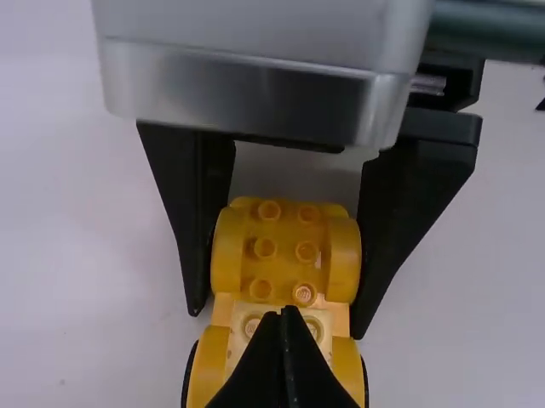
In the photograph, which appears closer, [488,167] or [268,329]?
[268,329]

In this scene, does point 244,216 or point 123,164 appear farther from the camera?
point 123,164

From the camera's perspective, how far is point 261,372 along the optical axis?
2.38 inches

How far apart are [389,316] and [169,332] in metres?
0.093

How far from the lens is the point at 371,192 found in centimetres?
13.3

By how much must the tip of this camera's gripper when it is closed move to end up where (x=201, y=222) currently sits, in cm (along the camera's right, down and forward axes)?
(-2.7, -2.9, 2.0)

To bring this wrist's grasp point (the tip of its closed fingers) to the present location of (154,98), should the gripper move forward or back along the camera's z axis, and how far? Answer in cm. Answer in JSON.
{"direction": "back", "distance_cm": 4.0}

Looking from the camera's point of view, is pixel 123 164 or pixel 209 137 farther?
pixel 123 164

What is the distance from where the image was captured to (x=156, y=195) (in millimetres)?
161

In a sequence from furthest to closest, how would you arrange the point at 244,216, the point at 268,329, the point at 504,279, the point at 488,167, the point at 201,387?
the point at 488,167 > the point at 504,279 > the point at 244,216 > the point at 201,387 > the point at 268,329

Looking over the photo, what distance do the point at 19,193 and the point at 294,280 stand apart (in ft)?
0.456

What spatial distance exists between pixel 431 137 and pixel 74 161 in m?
0.164

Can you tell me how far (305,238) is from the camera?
12.4cm

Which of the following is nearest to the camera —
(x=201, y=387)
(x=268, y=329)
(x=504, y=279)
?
(x=268, y=329)

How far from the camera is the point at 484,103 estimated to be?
19.8 centimetres

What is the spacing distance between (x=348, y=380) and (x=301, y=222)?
0.055 metres

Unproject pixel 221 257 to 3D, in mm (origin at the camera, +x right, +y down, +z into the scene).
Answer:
(-21, 18, 118)

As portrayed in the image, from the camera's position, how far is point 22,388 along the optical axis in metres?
0.124

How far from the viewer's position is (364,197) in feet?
0.460

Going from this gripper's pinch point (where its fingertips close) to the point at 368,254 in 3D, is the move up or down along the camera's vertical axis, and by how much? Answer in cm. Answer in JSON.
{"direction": "up", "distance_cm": 1.8}

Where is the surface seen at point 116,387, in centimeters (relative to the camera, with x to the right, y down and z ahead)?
(-6.2, 6.9, 12.6)

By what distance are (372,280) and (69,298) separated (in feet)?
0.406

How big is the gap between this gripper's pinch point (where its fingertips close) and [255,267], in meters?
0.030

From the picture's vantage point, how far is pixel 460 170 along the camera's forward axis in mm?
96

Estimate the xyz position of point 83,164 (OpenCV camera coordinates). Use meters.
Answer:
(-0.099, -0.022, 0.166)

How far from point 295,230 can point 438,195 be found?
50 millimetres

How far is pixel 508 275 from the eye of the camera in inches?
6.02
